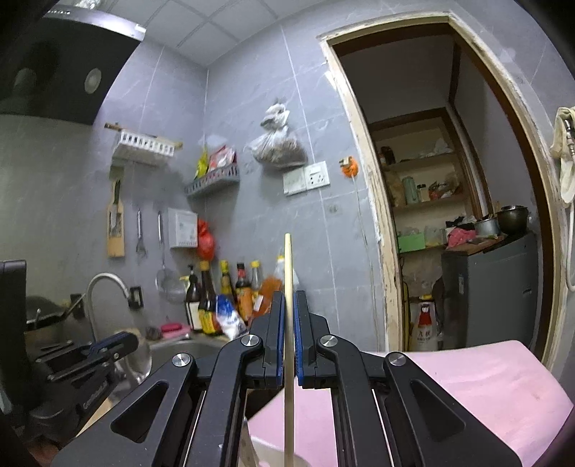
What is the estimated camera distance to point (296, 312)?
10.0 cm

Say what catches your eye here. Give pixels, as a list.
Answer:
- pale wooden chopstick (288, 323)

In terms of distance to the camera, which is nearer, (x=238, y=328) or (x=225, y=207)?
(x=238, y=328)

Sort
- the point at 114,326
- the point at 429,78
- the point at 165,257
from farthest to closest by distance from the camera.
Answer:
the point at 429,78, the point at 165,257, the point at 114,326

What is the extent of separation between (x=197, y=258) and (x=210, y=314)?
1.112 ft

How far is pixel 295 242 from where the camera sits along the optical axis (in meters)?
0.771

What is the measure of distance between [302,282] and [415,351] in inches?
47.94

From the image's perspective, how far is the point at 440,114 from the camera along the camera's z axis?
4.559 ft

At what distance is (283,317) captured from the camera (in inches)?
3.80

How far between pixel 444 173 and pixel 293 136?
1.634 meters

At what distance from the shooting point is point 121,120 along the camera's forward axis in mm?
640

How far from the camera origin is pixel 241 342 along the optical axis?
77 mm

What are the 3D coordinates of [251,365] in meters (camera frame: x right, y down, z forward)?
(-0.012, 0.044, 0.069)

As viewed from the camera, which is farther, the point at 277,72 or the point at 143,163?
the point at 277,72

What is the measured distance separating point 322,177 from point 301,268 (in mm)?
318

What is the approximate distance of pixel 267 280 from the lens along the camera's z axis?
743 millimetres

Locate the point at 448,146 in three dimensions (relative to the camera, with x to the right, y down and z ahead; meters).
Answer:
(1.453, -0.836, 1.435)

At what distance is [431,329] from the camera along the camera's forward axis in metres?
1.216
